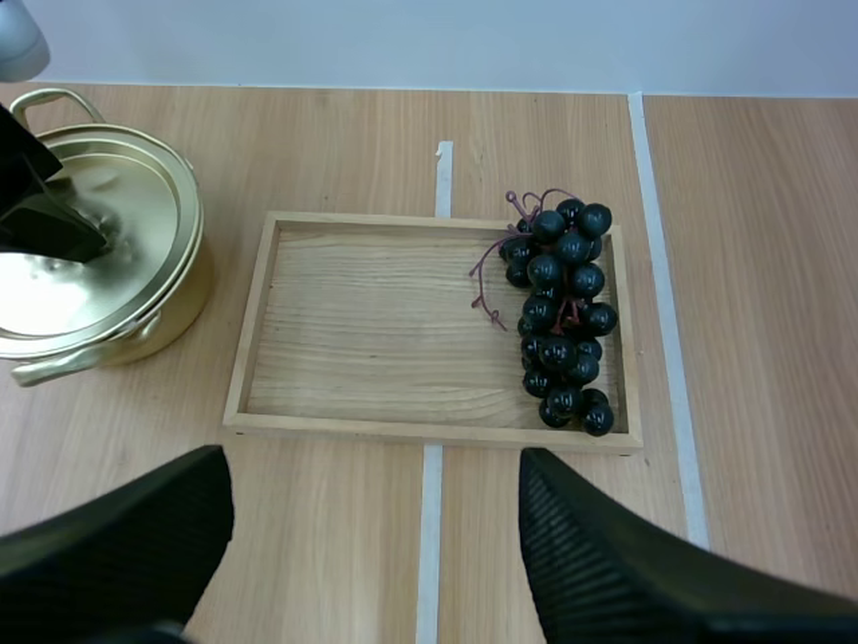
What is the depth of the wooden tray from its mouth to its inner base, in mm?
16
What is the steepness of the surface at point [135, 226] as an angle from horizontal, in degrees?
6
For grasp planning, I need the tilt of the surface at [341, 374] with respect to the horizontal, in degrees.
1
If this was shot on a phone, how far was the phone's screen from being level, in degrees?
23
